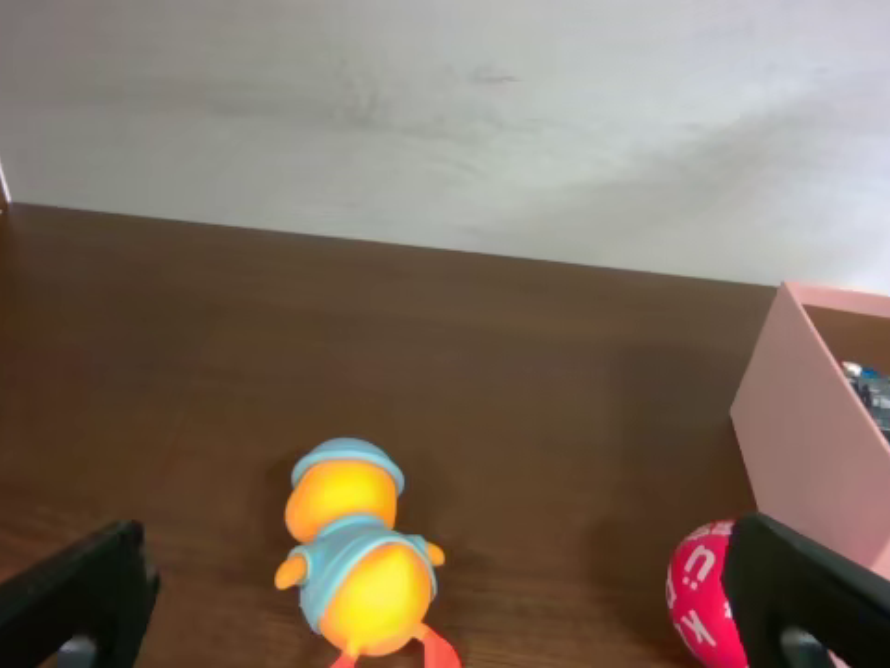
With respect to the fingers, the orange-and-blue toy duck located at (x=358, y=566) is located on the left.
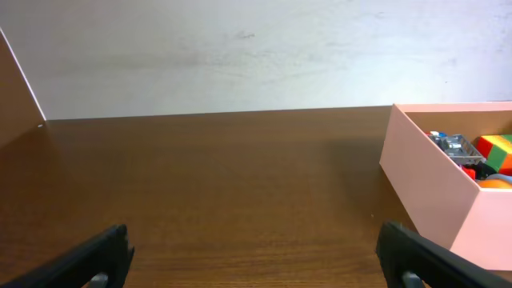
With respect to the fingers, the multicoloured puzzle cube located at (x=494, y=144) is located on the right.
